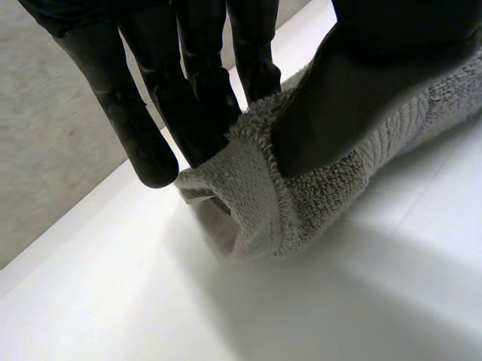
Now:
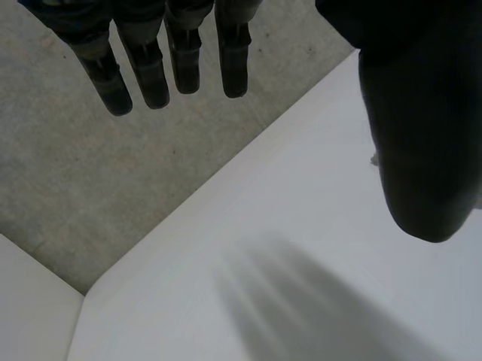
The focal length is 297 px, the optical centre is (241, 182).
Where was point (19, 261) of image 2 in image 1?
out of view
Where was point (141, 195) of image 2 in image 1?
[27, 188]
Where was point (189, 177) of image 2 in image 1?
[94, 163]
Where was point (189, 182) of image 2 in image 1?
[94, 170]
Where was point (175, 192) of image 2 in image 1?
[75, 183]
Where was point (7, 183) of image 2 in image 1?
out of view
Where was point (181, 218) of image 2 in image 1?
[80, 214]
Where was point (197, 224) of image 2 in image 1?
[94, 220]
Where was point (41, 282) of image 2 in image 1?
out of view
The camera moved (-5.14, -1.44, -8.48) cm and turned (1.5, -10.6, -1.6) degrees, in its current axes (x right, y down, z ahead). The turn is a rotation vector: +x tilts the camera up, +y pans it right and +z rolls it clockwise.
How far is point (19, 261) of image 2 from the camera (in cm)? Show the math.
In image 1: out of view, so can't triangulate
Depth ≈ 55.6 cm
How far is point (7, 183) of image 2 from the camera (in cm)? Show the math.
In image 1: out of view, so can't triangulate
Depth ≈ 57.1 cm
